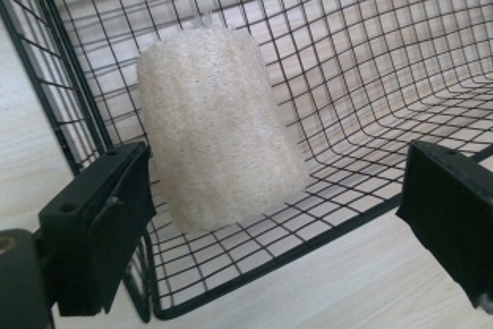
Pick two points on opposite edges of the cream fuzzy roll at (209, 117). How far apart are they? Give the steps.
Actual span ~ 7.4 cm
Edge pixels: (177, 36), (249, 215)
Span in the image = sqrt((249 - 177)**2 + (215 - 36)**2) = 193 px
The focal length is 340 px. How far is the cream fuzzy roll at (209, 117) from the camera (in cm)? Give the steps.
Depth = focal length * actual span / span in the image = 340 * 7.4 / 193 = 13.0 cm
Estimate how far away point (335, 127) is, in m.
0.223
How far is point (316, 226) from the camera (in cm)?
22.3
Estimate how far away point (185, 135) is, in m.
0.132
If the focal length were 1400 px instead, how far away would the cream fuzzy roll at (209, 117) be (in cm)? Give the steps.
Depth = focal length * actual span / span in the image = 1400 * 7.4 / 193 = 53.7 cm
